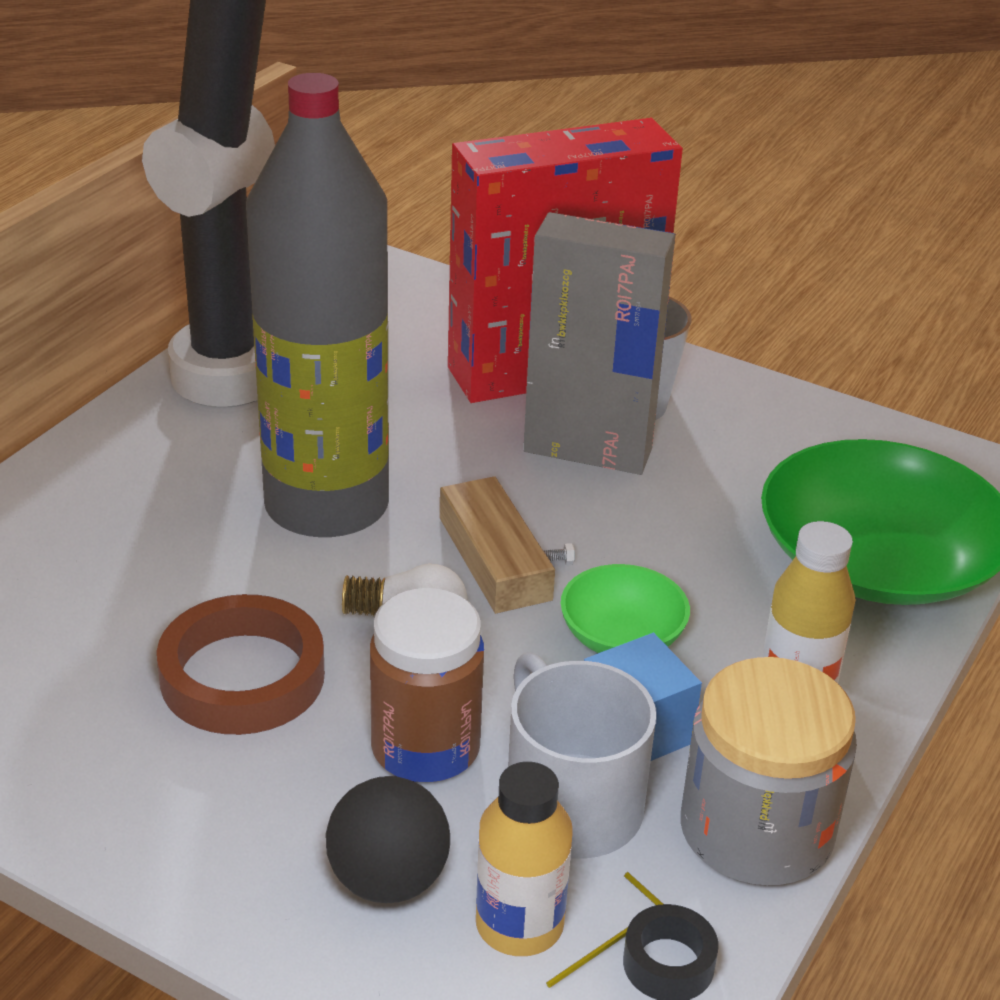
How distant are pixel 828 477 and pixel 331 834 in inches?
19.32

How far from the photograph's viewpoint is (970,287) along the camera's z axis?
2889mm

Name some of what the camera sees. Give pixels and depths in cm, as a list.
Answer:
- box (596, 341): 118.2 cm
- jar (768, 770): 88.2 cm

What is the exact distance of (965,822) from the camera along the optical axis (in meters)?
1.917

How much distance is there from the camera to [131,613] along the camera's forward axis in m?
1.097

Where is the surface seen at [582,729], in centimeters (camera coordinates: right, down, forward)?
(4.8, 13.4, 99.3)

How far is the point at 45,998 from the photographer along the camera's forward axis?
1.614 meters

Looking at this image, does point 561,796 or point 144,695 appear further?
point 144,695

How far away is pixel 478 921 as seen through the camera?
0.899 meters

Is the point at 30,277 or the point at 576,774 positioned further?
the point at 30,277

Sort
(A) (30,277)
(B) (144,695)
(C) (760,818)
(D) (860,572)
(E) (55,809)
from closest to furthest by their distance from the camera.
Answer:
(C) (760,818), (E) (55,809), (B) (144,695), (D) (860,572), (A) (30,277)

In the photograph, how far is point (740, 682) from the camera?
0.921 m

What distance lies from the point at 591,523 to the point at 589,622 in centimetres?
11.1

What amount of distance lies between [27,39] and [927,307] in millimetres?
1745

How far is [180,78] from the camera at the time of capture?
3.342m

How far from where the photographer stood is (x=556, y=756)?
90.4 cm

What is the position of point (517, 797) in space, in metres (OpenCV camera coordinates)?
(0.009, 0.147, 0.840)

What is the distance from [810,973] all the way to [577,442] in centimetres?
77.7
